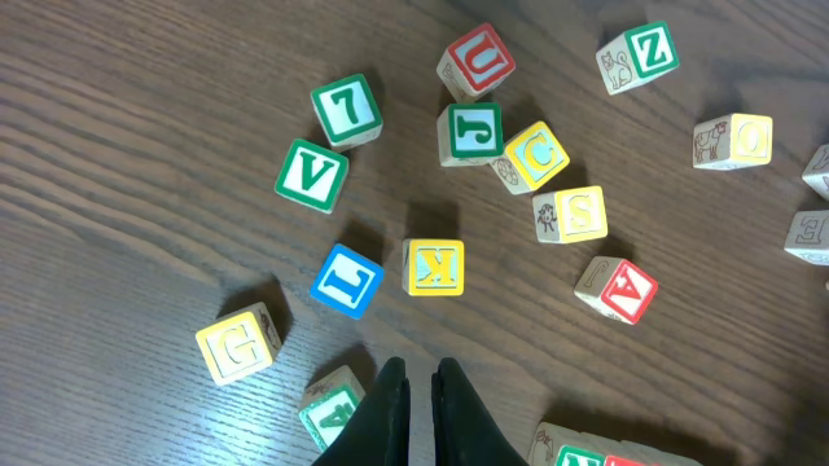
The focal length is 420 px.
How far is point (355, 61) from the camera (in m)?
0.250
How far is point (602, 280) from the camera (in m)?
0.250
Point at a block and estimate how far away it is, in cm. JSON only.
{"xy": [240, 343], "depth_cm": 21.1}
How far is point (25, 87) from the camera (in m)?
0.223
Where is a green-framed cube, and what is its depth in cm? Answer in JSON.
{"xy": [315, 168], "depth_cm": 21.7}
